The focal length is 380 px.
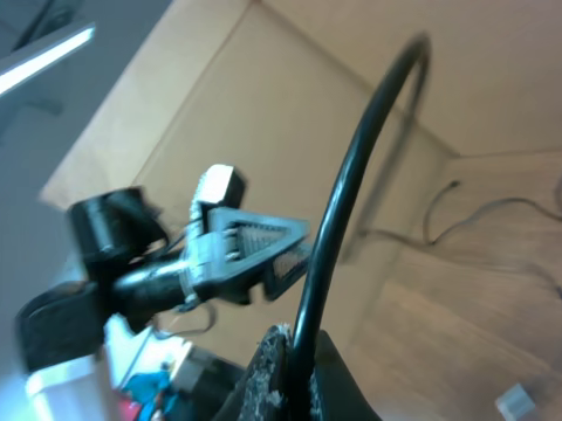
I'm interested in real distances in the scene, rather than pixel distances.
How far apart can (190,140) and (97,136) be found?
0.189 meters

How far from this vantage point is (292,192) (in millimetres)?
940

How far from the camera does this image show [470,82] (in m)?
0.677

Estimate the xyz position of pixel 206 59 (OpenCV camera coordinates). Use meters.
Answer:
(-0.165, -0.341, 0.862)

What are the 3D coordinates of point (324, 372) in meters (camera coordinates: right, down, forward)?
(0.008, 0.030, 0.070)

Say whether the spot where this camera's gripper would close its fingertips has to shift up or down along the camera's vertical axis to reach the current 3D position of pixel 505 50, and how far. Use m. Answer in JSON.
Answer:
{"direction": "up", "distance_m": 0.281}

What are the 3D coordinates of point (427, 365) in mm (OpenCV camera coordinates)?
(291, 307, 732)

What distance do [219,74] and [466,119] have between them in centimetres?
56.1

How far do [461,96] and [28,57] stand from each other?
240.6 cm

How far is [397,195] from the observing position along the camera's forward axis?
3.323 feet

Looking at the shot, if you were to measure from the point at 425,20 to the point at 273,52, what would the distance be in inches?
15.36

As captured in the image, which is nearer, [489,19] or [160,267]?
[160,267]

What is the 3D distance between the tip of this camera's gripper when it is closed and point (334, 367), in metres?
0.024

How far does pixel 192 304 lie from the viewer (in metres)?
0.358

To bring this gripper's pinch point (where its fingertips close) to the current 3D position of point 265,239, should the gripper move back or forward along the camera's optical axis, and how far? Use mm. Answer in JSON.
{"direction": "forward", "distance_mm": 237}

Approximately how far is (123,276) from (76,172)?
1.829ft

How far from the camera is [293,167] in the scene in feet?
3.058

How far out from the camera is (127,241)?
362mm

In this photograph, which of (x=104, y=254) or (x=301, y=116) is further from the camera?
(x=301, y=116)

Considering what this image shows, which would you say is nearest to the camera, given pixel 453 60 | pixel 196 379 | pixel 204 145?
pixel 453 60

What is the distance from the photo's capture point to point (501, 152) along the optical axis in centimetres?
84.4

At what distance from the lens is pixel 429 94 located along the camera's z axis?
794 millimetres

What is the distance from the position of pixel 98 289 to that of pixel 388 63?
27.22 inches

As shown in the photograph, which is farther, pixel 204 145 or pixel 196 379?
pixel 196 379

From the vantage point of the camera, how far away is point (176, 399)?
345.0 cm

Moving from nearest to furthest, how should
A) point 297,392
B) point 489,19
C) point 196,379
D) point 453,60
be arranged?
point 297,392
point 489,19
point 453,60
point 196,379

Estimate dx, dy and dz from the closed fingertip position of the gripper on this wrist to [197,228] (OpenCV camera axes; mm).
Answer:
(-78, -19, 239)
